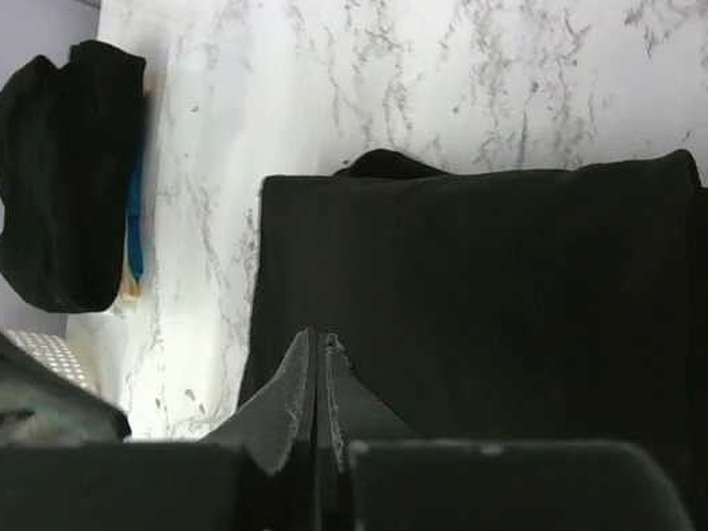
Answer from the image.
**Is it point (166, 174) or the t-shirt at (504, 297) that's closer to the camera?**
the t-shirt at (504, 297)

**Is it point (580, 324) or point (260, 423) that's closer to the camera?**
point (260, 423)

**Is it point (326, 373) or point (469, 395) that's closer to the camera?**
point (326, 373)

**If I'm looking through this camera, how far away is point (514, 437)? No need to be exact.**
175 mm

**Estimate the camera's range to point (488, 408). No need to be exact.**
182 mm

